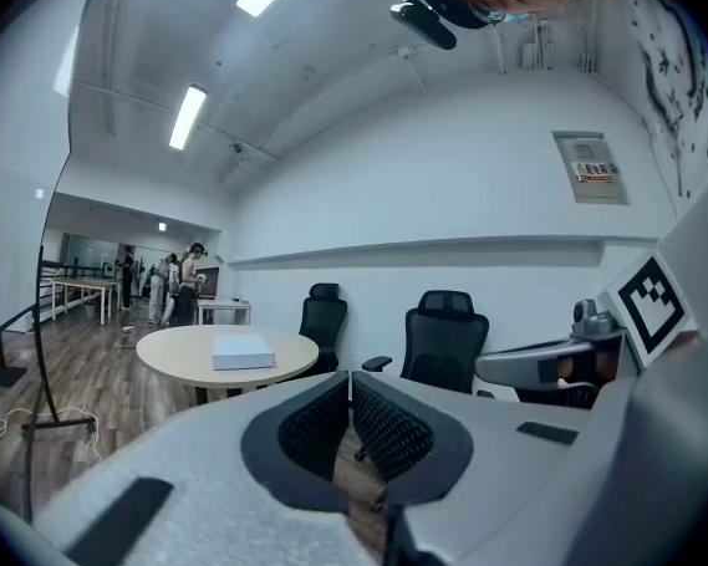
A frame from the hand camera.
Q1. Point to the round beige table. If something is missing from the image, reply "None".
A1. (187, 361)

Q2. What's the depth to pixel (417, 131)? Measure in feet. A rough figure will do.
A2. roughly 4 feet

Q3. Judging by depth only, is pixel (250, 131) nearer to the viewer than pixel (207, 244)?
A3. yes

